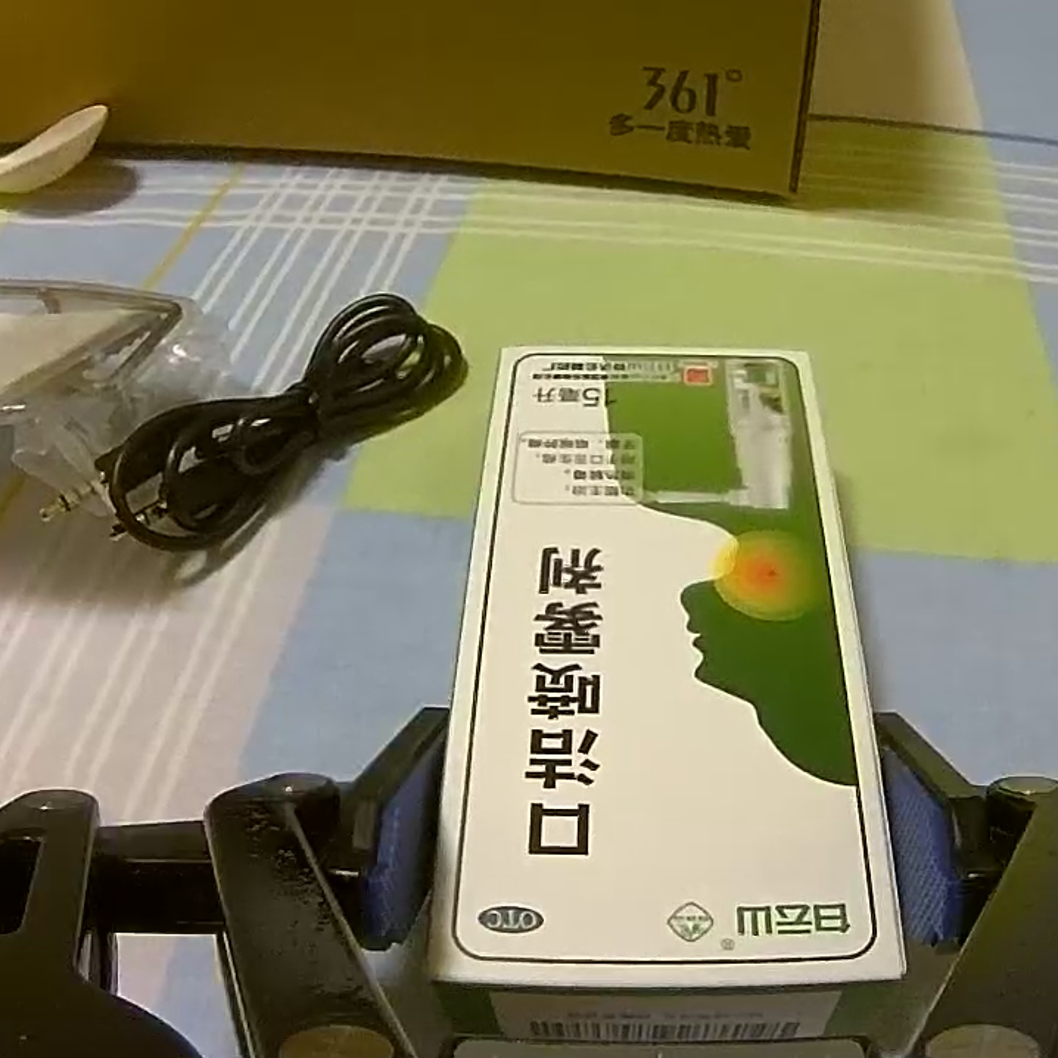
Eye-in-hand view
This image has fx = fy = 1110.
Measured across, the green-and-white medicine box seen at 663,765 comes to 4.9 cm.
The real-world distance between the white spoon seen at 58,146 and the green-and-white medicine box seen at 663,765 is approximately 26.7 cm.
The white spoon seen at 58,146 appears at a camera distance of 27.9 cm.
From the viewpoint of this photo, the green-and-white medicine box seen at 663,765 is 12.2 cm away.
